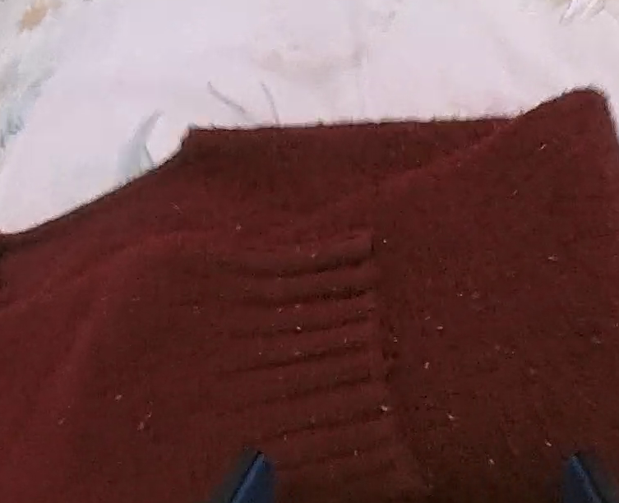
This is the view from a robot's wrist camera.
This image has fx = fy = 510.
From where the picture was taken, pixel x=128, y=394 is about 19 centimeters away.
From where the picture was taken, pixel x=454, y=442 is about 14 centimeters away.
From where the picture was taken, pixel x=572, y=426 is about 13 centimeters away.
